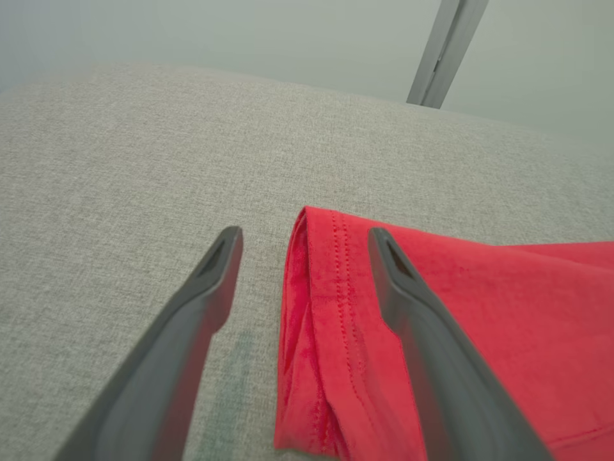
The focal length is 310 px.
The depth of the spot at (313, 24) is 54.8 centimetres.
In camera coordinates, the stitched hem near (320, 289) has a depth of 15.2 centimetres.
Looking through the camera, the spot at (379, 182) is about 23.0 centimetres away.
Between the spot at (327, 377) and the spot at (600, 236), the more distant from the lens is the spot at (600, 236).
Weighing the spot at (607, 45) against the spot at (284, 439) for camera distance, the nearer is the spot at (284, 439).
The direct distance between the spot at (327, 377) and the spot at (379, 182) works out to 14.7 centimetres.
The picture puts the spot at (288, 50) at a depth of 58.1 centimetres.
